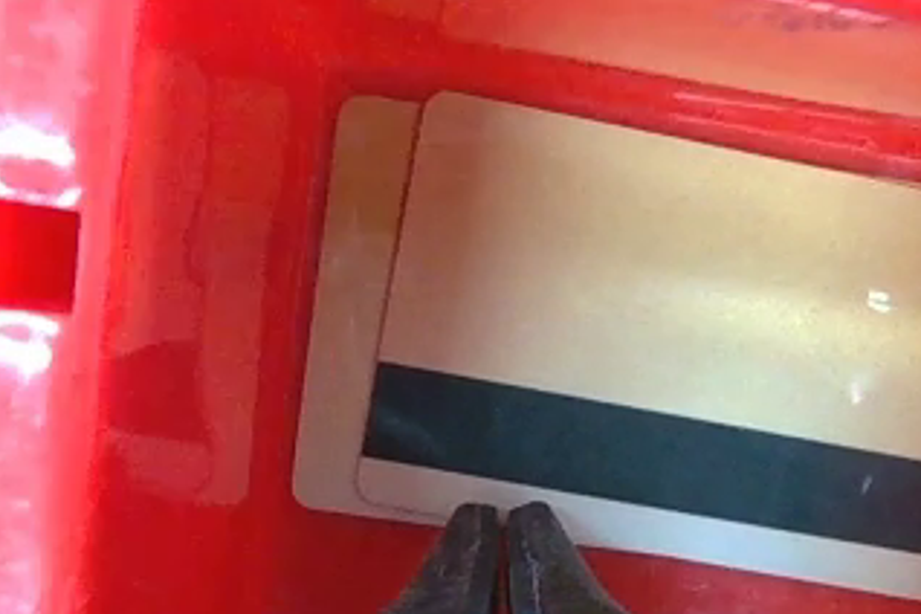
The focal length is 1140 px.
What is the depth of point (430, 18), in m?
0.134
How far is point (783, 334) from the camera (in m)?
0.149
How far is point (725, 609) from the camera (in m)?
0.157
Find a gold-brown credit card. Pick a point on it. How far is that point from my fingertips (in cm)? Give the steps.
Where the fingertips would meet: pixel (502, 527), depth ~ 15.0 cm
Gold-brown credit card: pixel (725, 348), depth ~ 14.9 cm
Forward = object depth - fingertip depth = 14.9 - 15.0 = -0.1 cm
Right of the fingertips ~ 2.9 cm
Down from the fingertips ~ -2.3 cm
Total distance = sqrt(forward**2 + right**2 + down**2) = sqrt((-0.1)**2 + 2.9**2 + (-2.3)**2) = 3.7 cm
